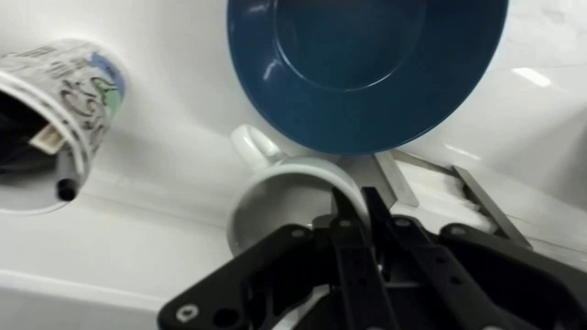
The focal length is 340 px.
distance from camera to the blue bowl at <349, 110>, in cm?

The depth is 28.7 centimetres.

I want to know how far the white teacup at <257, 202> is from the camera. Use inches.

6.7 inches.

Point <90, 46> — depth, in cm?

It's about 26.0 centimetres away.

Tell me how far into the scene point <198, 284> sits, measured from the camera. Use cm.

It's 9.4 centimetres away.

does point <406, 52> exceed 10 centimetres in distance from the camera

Yes

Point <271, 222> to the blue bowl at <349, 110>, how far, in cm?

Around 14.3 centimetres, point to point.

